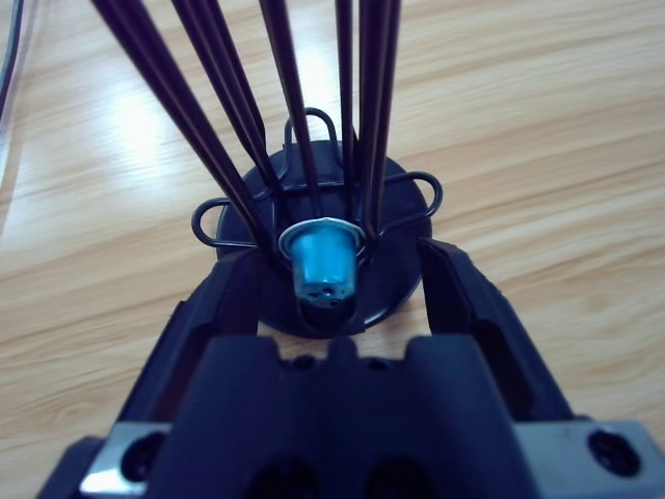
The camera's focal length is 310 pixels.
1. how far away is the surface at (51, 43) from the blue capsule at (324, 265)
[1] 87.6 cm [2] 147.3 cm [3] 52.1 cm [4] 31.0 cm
4
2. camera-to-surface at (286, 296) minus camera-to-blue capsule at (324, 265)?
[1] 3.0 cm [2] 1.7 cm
1
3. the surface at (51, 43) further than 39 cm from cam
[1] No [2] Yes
1
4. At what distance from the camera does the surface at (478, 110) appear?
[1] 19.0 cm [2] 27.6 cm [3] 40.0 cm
1
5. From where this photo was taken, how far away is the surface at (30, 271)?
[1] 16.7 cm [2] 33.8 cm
1
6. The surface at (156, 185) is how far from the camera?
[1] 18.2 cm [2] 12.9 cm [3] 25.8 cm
1
